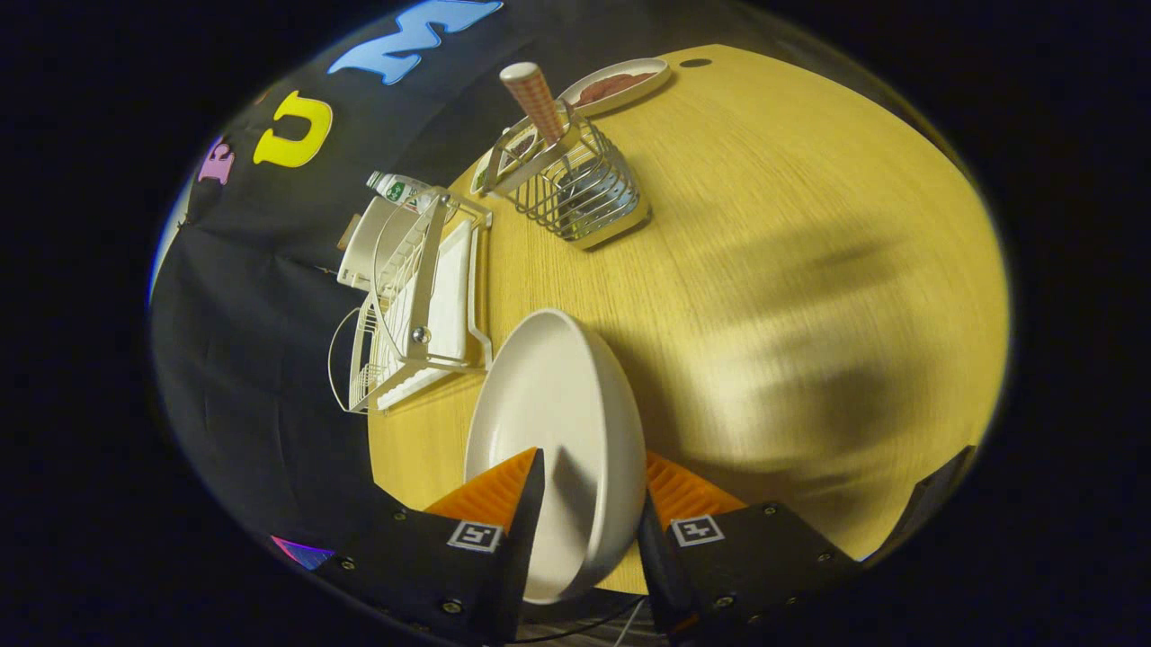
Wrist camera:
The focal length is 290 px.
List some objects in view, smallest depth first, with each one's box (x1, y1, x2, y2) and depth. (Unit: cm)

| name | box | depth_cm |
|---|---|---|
| white dish rack | [328, 187, 493, 413] | 22.4 |
| white plastic bottle | [367, 171, 434, 213] | 37.7 |

